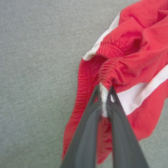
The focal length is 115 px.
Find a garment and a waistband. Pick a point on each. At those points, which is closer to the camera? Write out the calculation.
Garment: at (156, 46), depth ≈ 12.8 cm
Waistband: at (85, 93), depth ≈ 14.8 cm
Compare the depths: 12.8 < 14.8
Answer: garment
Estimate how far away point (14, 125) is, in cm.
13.1
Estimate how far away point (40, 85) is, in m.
0.147
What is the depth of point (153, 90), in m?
0.133
